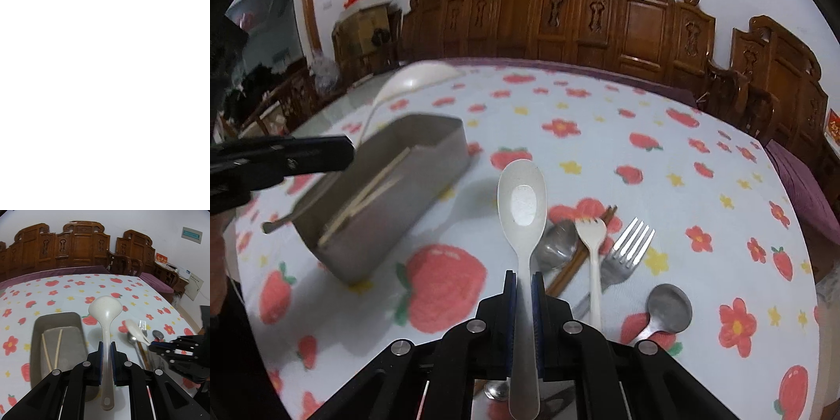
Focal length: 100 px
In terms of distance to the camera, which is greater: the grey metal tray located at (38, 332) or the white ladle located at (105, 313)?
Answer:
The grey metal tray
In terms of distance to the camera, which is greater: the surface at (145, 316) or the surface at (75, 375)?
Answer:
The surface at (145, 316)
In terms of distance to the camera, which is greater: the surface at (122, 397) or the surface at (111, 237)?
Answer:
The surface at (111, 237)
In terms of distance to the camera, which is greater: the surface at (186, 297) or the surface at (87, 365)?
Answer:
The surface at (186, 297)
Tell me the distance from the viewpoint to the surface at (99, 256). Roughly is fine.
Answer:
1120 mm
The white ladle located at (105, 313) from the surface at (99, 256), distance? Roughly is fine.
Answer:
1235 mm
